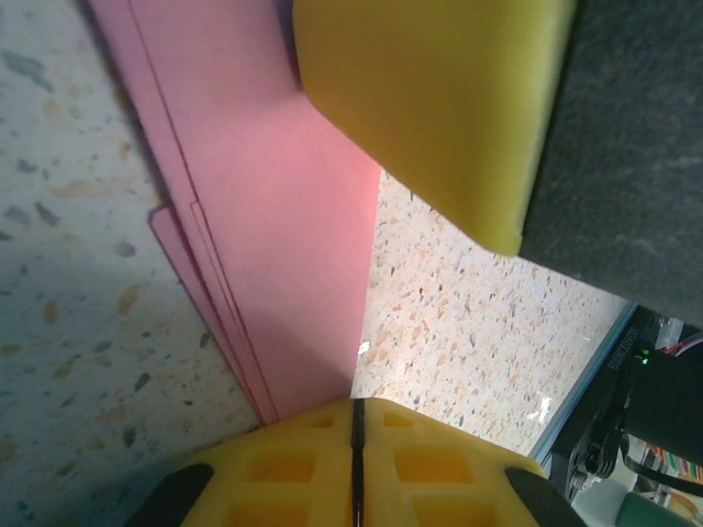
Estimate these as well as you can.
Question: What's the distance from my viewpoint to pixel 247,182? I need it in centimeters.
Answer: 6.2 cm

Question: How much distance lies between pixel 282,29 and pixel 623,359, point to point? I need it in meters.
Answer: 0.313 m

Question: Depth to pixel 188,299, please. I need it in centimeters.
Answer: 6.1 cm

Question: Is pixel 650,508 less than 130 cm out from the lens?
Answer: yes

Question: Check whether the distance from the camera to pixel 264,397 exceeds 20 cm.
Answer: no

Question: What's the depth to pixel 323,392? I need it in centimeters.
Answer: 8.5 cm

